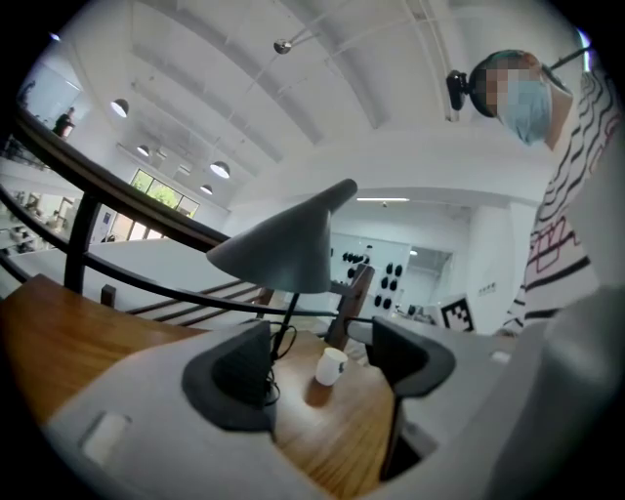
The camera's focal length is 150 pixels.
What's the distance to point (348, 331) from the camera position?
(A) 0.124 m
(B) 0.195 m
(B)
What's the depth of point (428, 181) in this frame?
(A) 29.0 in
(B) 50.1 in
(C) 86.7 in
(B)
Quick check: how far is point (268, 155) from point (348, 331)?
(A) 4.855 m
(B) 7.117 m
(A)
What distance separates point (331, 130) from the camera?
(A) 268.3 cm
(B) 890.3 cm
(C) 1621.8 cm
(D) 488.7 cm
(A)
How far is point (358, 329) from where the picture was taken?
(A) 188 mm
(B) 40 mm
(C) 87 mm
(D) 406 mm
(A)
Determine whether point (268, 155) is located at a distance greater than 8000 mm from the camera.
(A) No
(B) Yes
(A)
